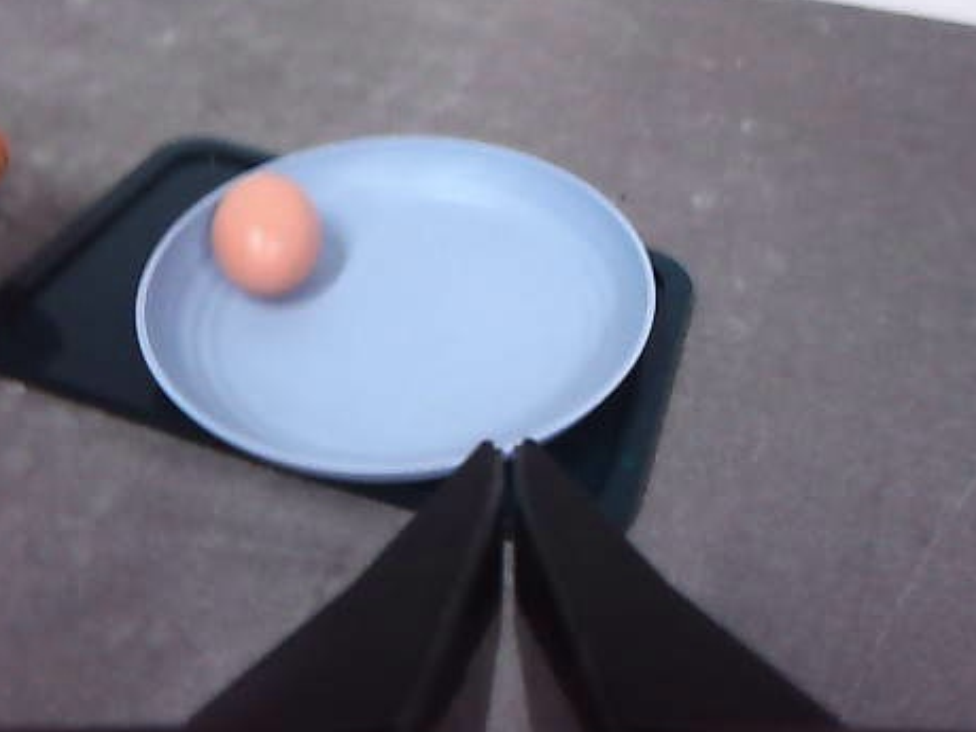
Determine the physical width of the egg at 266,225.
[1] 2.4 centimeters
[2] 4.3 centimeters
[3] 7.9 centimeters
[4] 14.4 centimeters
2
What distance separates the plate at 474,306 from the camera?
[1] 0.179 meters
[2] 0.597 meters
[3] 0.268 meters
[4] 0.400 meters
4
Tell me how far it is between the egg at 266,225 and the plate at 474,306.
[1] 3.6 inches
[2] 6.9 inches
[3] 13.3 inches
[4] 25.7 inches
1
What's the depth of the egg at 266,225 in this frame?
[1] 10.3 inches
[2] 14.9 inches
2
